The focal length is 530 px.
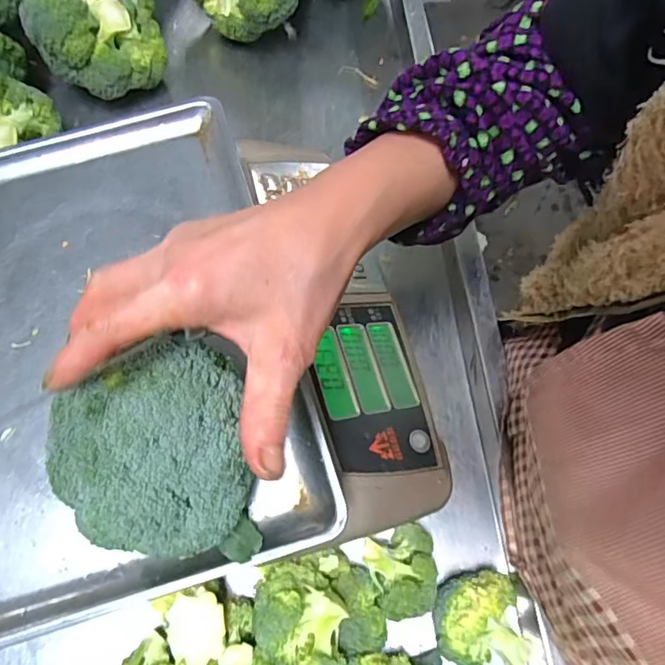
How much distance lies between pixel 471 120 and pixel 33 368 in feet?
1.016

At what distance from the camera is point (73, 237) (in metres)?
0.380

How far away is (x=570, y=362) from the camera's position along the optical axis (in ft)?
0.743

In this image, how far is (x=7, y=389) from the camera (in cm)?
34.0

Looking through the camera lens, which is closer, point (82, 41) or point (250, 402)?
point (250, 402)

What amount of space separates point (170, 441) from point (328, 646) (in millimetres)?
199

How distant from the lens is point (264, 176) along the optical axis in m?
0.441

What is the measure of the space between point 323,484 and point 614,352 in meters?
0.180

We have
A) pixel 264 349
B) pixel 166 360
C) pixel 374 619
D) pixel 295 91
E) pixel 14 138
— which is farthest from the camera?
pixel 295 91

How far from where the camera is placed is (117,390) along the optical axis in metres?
0.249

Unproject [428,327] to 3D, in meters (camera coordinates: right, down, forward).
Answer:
(0.085, -0.004, 0.477)

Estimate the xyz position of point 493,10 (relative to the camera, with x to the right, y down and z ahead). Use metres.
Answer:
(0.478, -0.962, 1.575)

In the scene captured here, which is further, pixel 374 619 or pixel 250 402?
pixel 374 619

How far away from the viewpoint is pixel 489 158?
251 millimetres

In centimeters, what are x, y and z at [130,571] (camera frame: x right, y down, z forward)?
(-11.6, 13.7, 29.8)

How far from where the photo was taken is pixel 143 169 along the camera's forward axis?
0.396 meters

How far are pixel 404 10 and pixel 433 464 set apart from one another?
0.475 meters

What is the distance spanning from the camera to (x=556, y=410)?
23.6cm

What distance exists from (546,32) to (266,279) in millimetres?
183

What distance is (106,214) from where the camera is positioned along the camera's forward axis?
0.386m

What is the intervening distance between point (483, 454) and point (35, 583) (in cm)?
33.1

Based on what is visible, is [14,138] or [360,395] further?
[14,138]

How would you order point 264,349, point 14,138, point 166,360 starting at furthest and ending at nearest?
1. point 14,138
2. point 166,360
3. point 264,349
